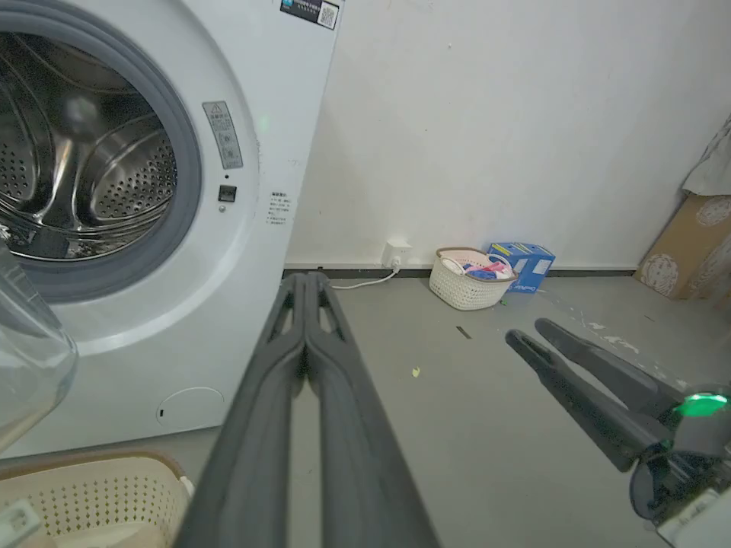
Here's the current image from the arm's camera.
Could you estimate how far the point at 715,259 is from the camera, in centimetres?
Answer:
197.0 centimetres.
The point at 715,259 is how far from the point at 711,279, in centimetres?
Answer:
16.8 centimetres.
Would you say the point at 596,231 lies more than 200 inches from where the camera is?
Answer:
No.
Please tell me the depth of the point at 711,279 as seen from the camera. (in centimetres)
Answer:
208.1 centimetres.
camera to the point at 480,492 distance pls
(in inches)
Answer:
31.0 inches.
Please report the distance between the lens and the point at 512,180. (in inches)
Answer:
57.6 inches.
